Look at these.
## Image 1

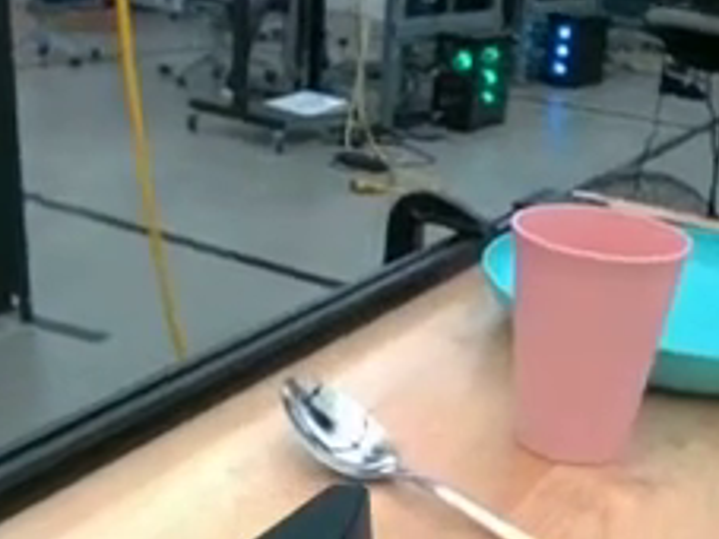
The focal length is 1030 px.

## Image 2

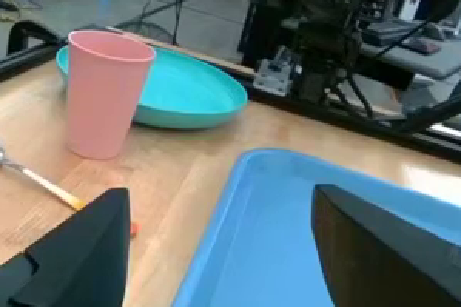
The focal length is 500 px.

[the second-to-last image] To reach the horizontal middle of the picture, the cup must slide left.
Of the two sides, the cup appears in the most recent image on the left.
